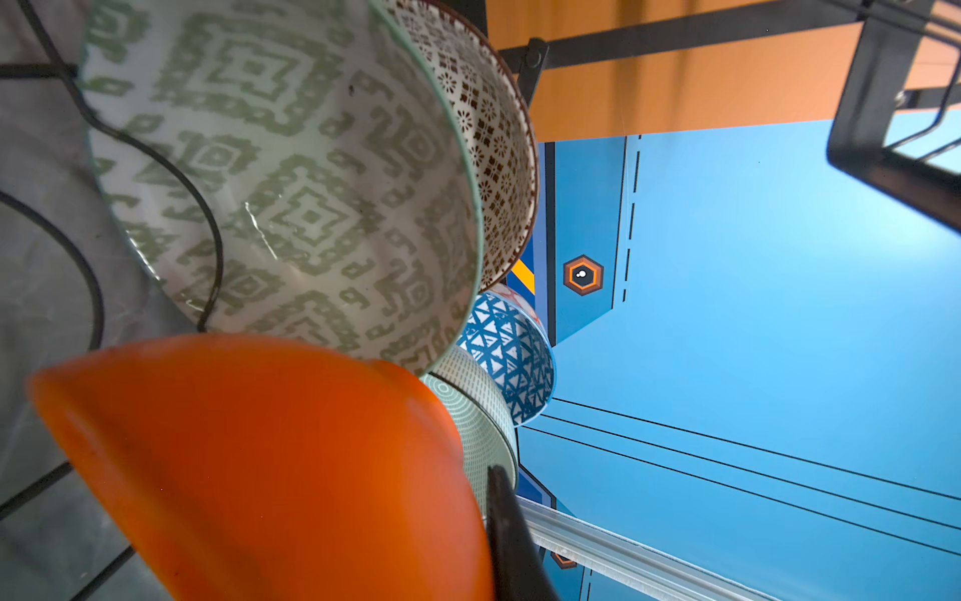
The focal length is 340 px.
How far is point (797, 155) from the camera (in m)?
0.26
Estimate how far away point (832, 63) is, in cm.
23.0
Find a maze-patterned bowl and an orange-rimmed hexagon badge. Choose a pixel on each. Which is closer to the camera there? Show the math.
Maze-patterned bowl: pixel (288, 98), depth: about 11.5 cm
Orange-rimmed hexagon badge: pixel (582, 270), depth: about 37.6 cm
Comparison: 11.5 < 37.6
Closer to the camera: maze-patterned bowl
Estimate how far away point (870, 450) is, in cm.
33.0
